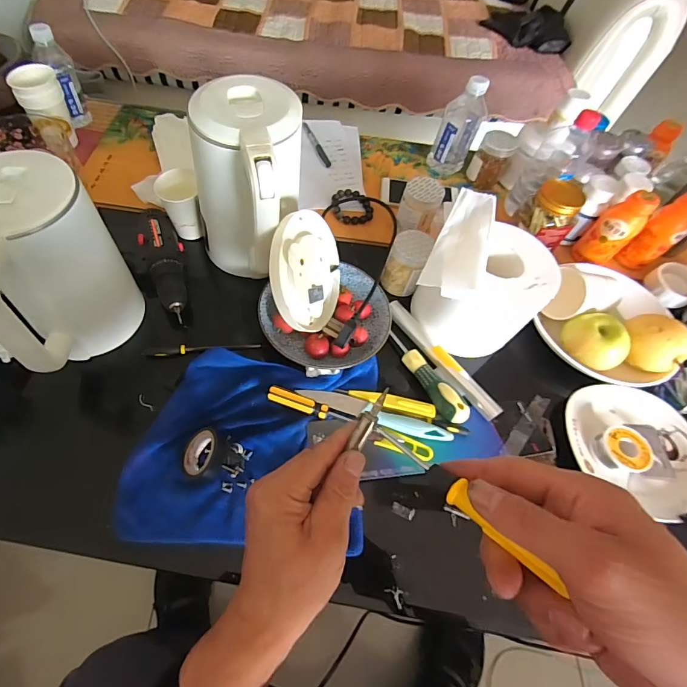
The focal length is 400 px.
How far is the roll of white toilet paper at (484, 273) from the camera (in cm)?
53.9
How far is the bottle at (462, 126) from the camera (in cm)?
71.3
